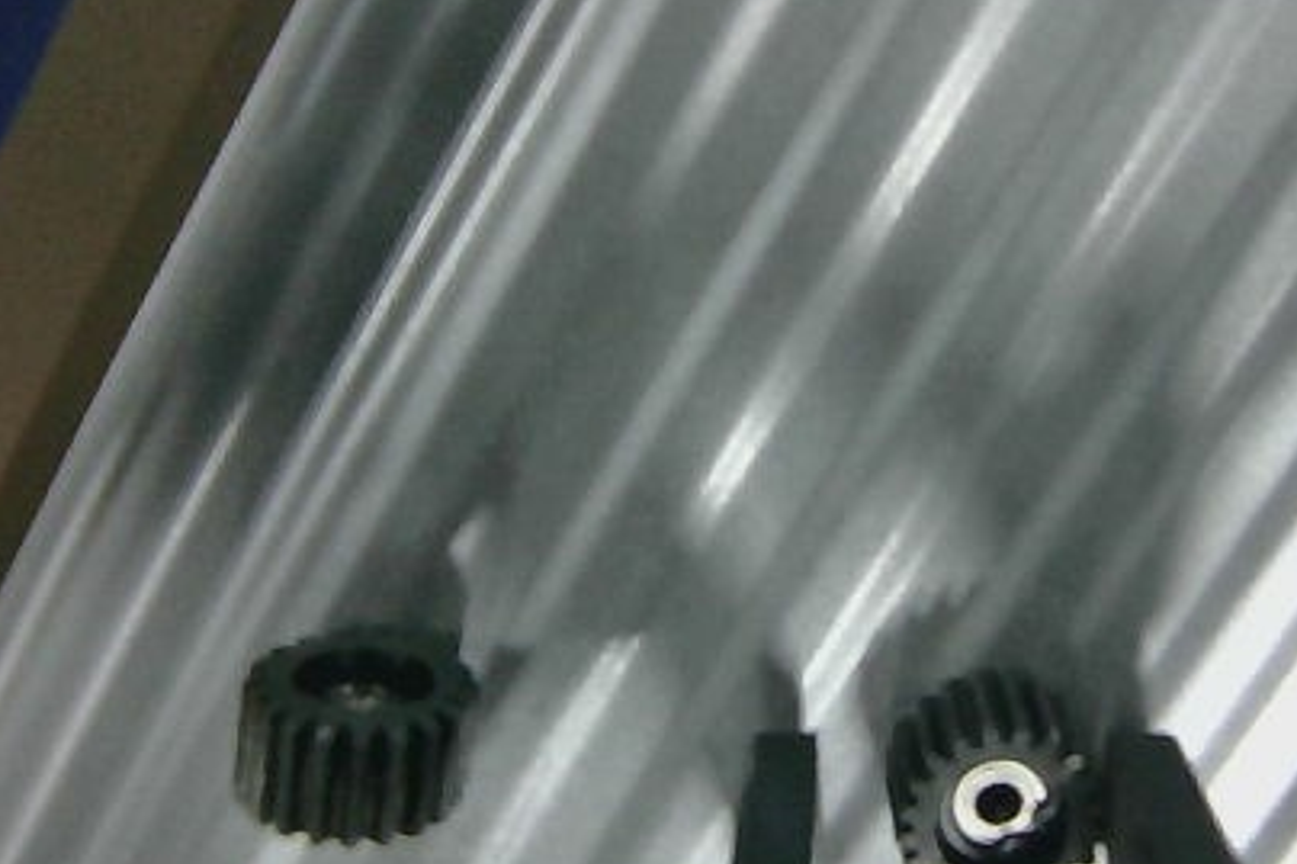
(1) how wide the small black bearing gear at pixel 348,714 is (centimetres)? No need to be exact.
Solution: I'd put it at 2cm.
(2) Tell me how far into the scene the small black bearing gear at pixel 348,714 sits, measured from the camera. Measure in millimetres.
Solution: Estimated at 137mm.
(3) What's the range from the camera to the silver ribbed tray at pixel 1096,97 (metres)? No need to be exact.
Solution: Around 0.14m.
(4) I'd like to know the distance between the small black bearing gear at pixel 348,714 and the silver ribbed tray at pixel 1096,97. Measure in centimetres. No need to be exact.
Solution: roughly 9cm
